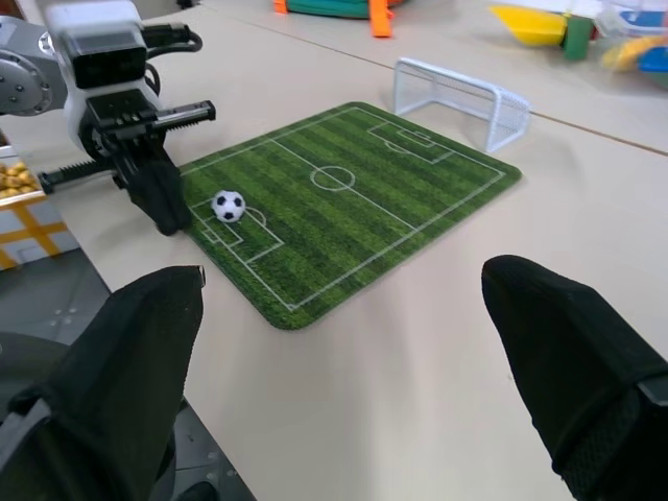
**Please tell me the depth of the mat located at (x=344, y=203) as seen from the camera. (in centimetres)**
29.9 cm

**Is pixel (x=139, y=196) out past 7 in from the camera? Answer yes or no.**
Yes

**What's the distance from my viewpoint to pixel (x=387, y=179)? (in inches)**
12.6 in

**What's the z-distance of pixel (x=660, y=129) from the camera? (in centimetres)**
36.5 cm

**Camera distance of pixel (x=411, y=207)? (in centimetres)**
29.2 cm

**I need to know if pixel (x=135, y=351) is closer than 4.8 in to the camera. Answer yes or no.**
Yes

